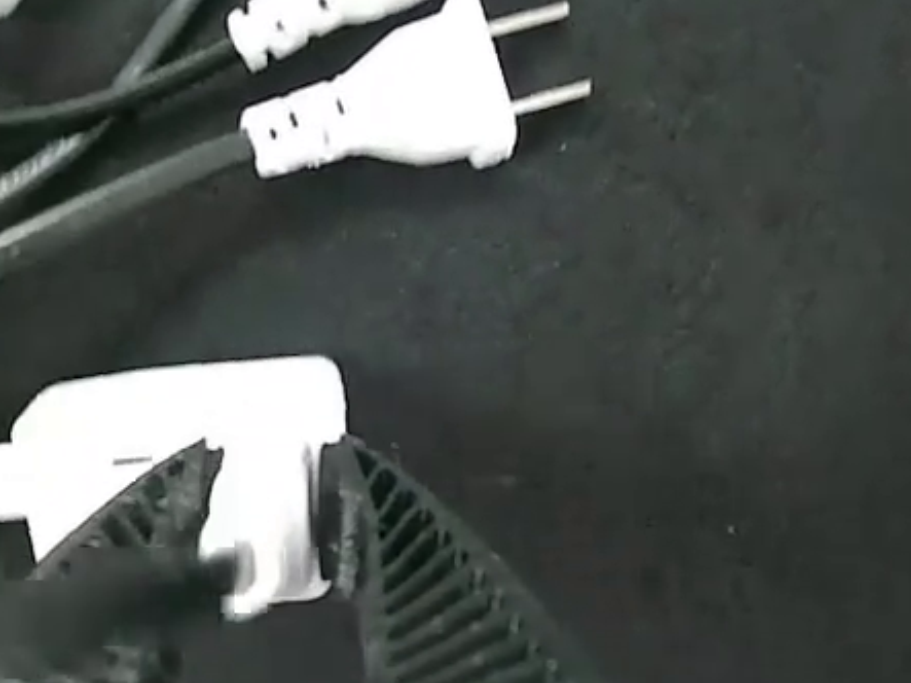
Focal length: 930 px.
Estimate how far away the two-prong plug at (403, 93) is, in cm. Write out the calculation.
Actual size ≈ 1.8 cm
Edge pixels: (376, 43), (443, 164)
Apparent size = √((443 − 376)² + (164 − 43)²) = 138 px
Depth = focal length × actual size / apparent size = 930 × 1.8 / 138 = 12.1 cm
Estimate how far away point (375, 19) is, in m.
0.12
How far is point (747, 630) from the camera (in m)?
0.14
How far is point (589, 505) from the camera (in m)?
0.13
